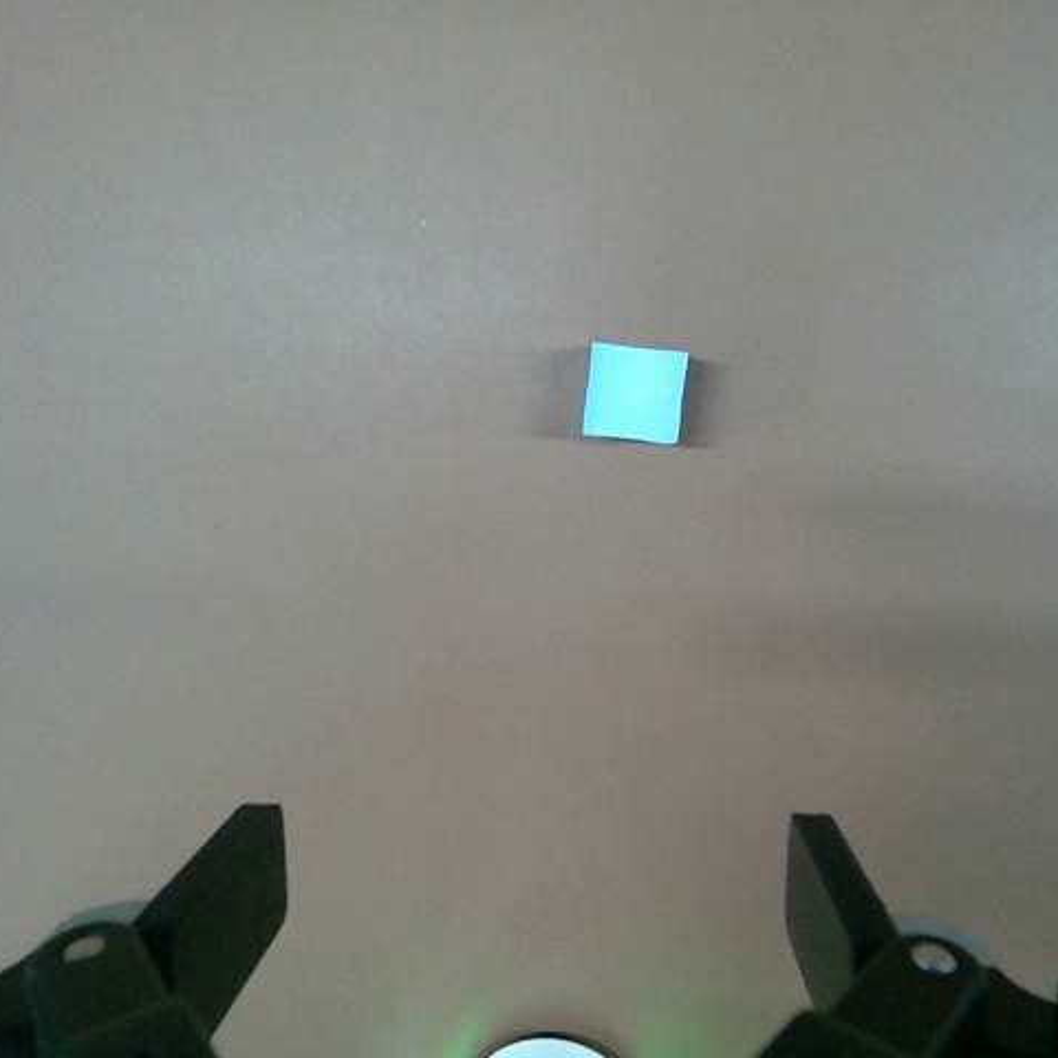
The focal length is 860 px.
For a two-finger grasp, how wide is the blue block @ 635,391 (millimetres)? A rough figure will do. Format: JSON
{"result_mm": 62}
